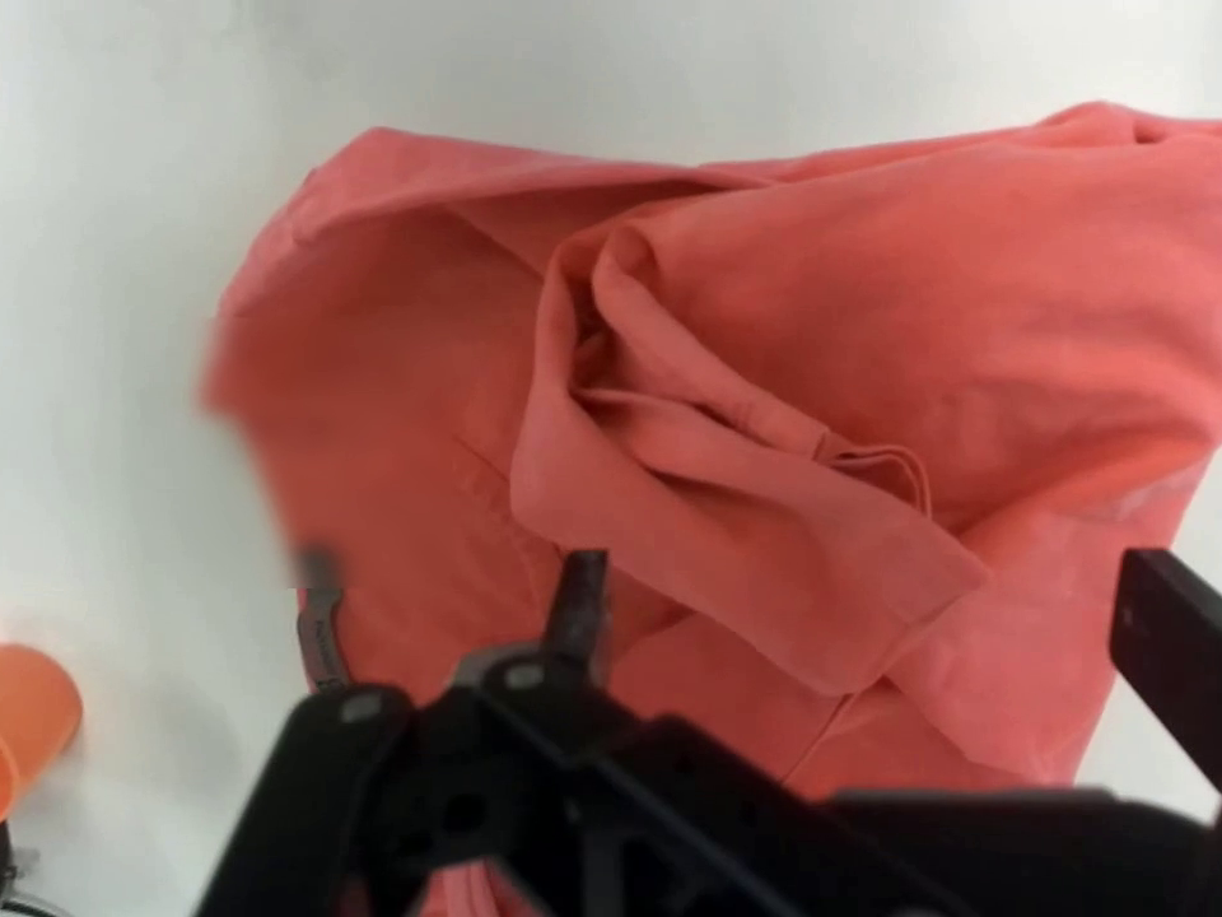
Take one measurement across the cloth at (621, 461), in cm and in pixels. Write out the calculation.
Actual size ≈ 28.1 cm
Edge pixels: (262, 475), (1221, 439)
Size in the image = √((1221 - 262)² + (475 - 439)²) = 960 px
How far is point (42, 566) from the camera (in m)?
0.341
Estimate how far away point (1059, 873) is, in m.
0.086
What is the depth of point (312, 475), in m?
0.305
